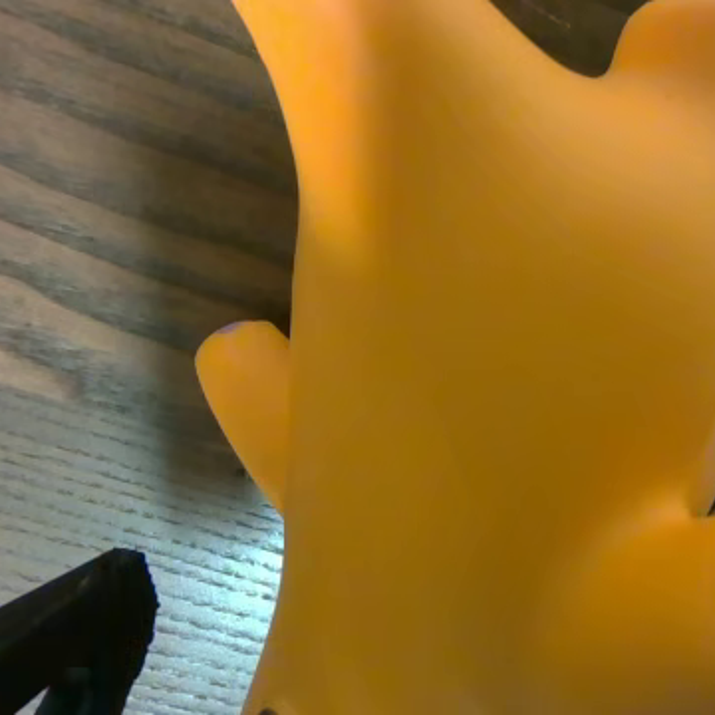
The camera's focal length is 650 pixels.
claw alignment to the orange rubber toy:
Right 1cm and up 3cm
